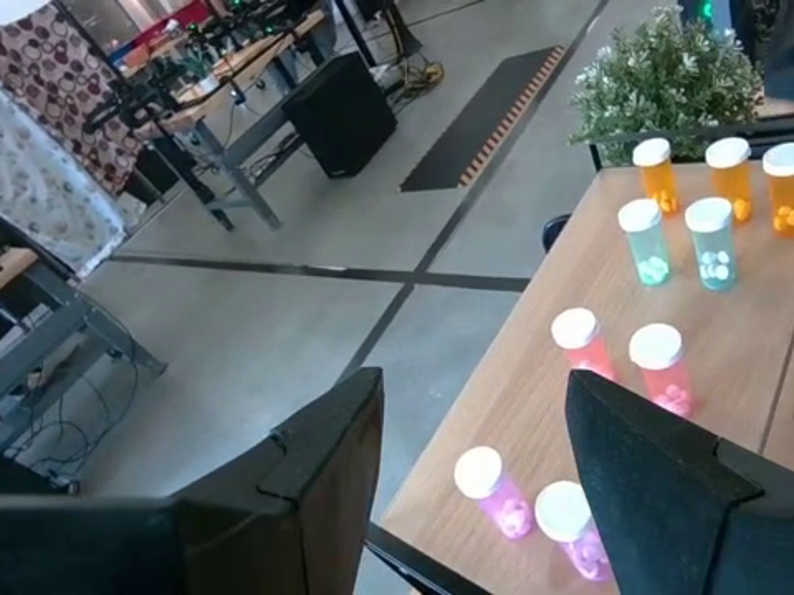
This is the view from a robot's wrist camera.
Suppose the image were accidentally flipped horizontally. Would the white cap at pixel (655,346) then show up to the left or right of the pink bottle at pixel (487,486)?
left
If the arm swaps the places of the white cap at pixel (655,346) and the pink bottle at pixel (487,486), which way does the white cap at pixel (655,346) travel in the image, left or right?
left
